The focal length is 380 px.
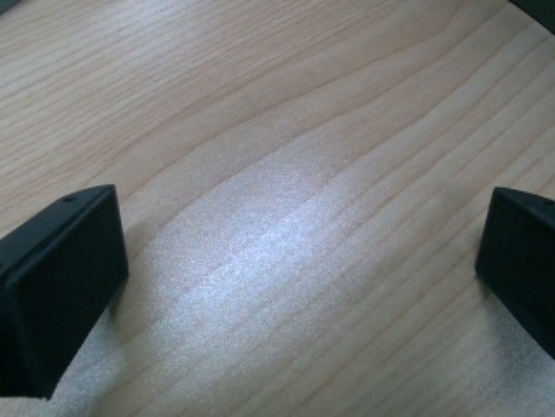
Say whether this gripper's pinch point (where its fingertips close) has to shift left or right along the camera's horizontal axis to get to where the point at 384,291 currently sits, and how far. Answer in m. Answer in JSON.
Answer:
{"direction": "right", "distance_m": 0.017}

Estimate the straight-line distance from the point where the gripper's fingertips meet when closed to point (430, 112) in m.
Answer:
0.053

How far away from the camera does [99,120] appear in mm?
113

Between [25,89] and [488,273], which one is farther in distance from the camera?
[25,89]

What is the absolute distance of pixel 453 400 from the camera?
3.38 inches

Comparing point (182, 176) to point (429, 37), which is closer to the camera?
point (182, 176)

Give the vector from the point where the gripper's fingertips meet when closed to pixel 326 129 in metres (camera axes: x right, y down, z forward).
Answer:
(0.005, -0.030, 0.001)

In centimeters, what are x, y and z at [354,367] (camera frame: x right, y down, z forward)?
(1.8, 3.7, 8.8)

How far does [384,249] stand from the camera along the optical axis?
9.9 centimetres

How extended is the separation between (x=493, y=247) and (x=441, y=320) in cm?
2.2

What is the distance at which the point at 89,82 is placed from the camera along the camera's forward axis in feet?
0.390

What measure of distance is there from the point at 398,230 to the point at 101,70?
0.105m

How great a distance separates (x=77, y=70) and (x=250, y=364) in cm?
10.6

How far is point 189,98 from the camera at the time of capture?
11.7 centimetres

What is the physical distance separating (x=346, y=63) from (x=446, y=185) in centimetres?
5.2

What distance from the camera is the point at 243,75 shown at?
12.1cm

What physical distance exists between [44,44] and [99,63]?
2.2 cm

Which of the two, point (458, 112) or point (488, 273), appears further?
point (458, 112)

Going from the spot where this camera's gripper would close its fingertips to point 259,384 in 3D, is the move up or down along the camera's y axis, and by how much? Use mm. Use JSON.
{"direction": "down", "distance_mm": 34}

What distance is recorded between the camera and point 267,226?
0.101 metres

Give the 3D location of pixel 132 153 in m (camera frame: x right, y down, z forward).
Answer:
(-0.042, -0.016, 0.109)

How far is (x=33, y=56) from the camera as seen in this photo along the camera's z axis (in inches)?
4.84

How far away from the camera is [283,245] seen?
9.9 cm

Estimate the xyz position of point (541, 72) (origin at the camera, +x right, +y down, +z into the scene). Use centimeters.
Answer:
(8.9, -4.6, 12.5)

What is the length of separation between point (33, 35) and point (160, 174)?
0.073 metres
